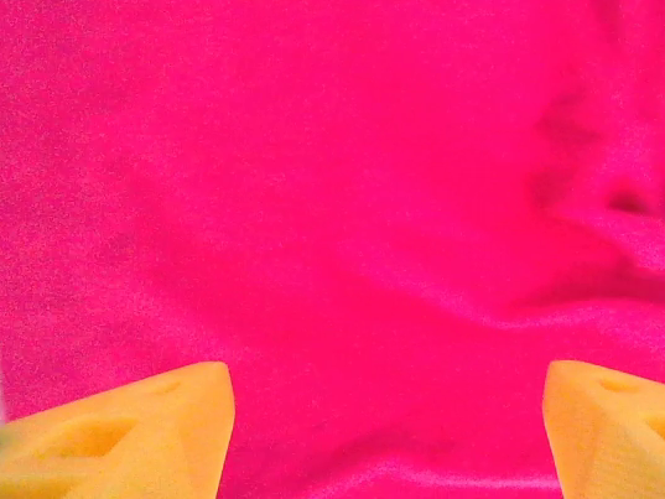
the red cloth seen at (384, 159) distance (gripper tips) - 124 mm
